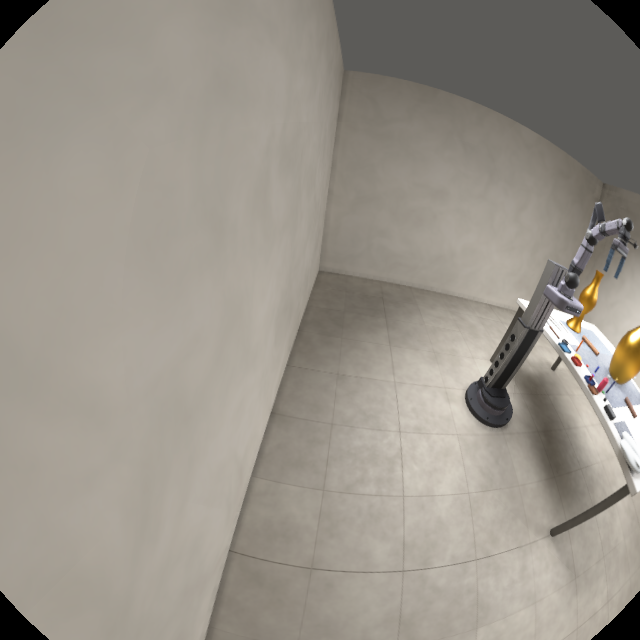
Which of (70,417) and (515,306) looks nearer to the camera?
(70,417)

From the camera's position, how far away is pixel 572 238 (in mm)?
2386

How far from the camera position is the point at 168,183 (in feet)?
1.01

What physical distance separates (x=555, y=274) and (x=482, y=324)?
71.19 inches

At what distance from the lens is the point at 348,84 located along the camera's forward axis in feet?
6.54

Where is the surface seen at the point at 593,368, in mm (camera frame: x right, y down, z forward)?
(2012, 357, 1041)

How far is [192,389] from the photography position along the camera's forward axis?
51.1cm

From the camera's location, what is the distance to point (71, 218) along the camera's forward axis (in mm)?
158

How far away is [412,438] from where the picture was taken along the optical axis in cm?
144.5

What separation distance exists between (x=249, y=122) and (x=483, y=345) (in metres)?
2.85

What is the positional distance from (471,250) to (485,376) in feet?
6.53

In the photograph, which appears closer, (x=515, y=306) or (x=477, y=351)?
(x=477, y=351)

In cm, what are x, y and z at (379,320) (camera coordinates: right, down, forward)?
(61.2, 0.5, 254.9)

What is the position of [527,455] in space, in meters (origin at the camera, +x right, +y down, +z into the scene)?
(1.577, 1.030, 1.260)

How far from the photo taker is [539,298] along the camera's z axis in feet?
3.92

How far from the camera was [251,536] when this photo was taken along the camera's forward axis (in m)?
0.87

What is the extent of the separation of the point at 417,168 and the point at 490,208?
3.673 ft

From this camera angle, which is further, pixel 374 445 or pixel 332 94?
pixel 332 94

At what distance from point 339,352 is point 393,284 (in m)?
1.68

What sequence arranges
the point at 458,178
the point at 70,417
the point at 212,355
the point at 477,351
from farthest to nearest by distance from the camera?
the point at 458,178 > the point at 477,351 > the point at 212,355 > the point at 70,417

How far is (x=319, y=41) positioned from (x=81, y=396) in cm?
172.9

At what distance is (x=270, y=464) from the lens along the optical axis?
1.23 meters

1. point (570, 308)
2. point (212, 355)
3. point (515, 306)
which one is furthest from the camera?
point (515, 306)
